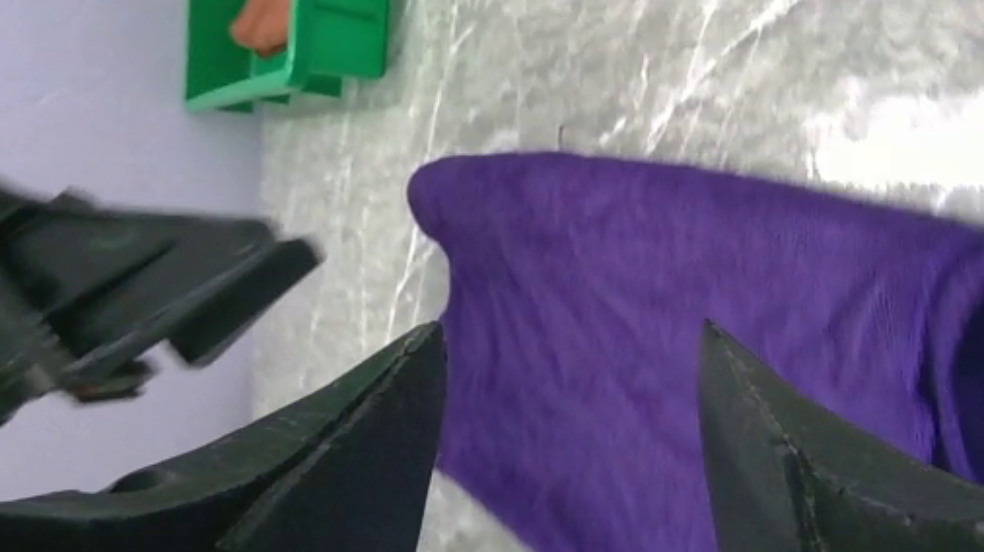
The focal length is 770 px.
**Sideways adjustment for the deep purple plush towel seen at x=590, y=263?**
Right 3 millimetres.

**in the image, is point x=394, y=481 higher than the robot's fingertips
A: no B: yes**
A: no

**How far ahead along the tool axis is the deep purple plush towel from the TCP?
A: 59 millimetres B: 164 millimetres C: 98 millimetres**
C: 98 millimetres

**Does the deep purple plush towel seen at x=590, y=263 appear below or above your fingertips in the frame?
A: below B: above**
B: above

